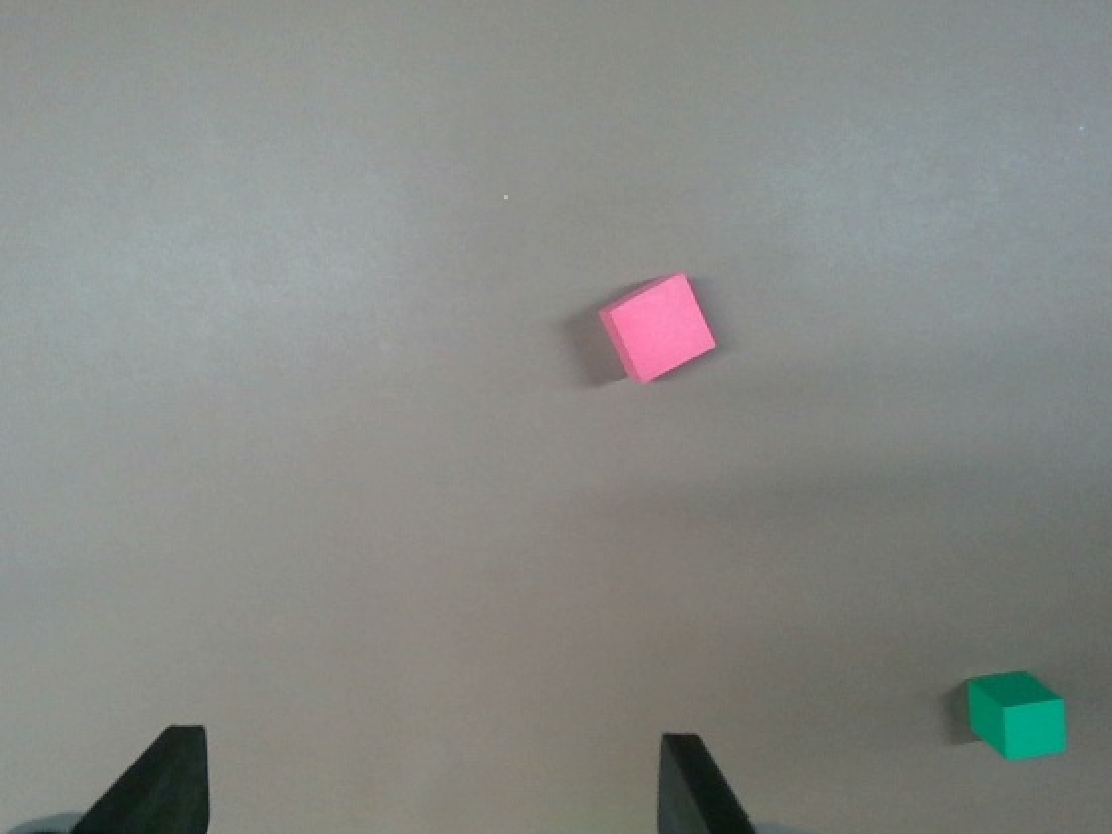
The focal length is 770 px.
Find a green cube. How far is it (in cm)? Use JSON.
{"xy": [1017, 713], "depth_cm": 62.9}
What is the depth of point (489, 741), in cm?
69.3
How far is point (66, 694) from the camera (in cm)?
69.1
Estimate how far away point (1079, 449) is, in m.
0.625
